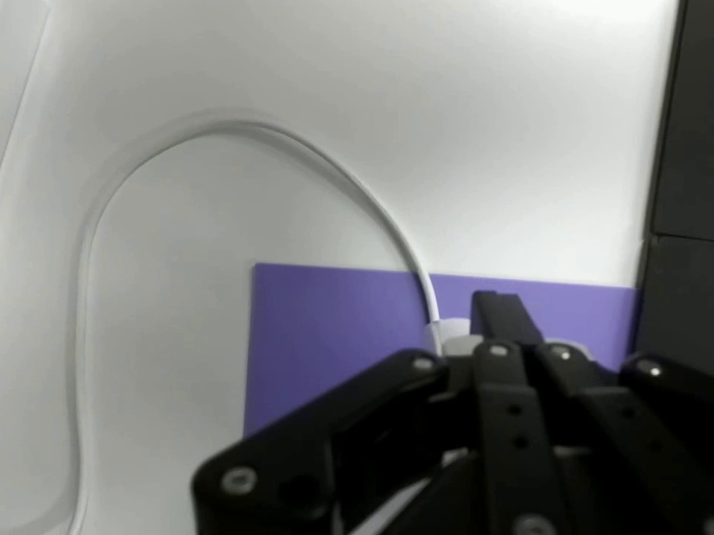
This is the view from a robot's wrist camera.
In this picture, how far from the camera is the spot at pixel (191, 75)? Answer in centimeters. 35
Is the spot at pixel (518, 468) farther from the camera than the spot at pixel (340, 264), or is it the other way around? spot at pixel (340, 264)
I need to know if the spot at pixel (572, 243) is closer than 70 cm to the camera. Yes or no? Yes.
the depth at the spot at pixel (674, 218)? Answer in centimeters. 34
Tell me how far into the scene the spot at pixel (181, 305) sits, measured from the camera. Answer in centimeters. 36
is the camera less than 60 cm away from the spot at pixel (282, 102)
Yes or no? Yes.
